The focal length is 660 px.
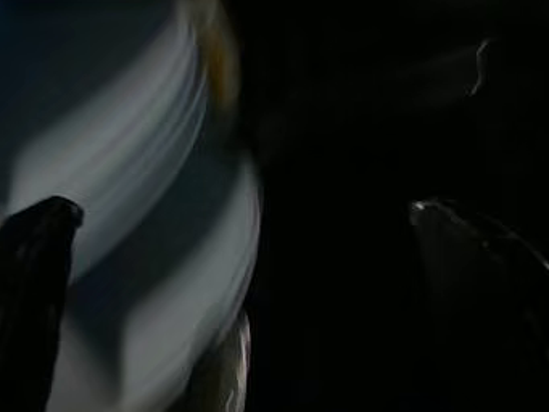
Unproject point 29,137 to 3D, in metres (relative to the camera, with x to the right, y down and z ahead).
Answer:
(-0.093, -0.026, 0.241)

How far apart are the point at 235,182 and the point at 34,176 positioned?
0.487ft

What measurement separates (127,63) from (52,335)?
20.1 cm

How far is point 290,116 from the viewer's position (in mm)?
415

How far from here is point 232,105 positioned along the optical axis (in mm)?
418

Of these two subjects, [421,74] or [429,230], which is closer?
[429,230]

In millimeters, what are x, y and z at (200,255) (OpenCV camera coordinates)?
(-36, 23, 321)

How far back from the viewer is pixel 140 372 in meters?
0.279

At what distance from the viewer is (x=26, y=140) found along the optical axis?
0.784ft

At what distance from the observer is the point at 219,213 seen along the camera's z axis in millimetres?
340

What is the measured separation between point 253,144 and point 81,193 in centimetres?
19.7

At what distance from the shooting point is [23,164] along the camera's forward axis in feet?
0.745

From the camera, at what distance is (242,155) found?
1.299ft

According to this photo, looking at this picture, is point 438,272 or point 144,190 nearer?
point 438,272

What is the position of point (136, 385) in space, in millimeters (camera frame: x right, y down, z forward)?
(-58, 74, 275)

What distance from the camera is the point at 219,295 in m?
0.303

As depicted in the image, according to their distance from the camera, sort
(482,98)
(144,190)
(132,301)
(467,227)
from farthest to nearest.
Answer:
(482,98), (132,301), (144,190), (467,227)

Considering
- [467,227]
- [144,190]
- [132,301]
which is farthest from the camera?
[132,301]

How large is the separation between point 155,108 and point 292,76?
219 millimetres

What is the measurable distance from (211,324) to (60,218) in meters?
0.204

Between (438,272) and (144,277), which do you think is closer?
(438,272)

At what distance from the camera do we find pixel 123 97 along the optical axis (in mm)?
249
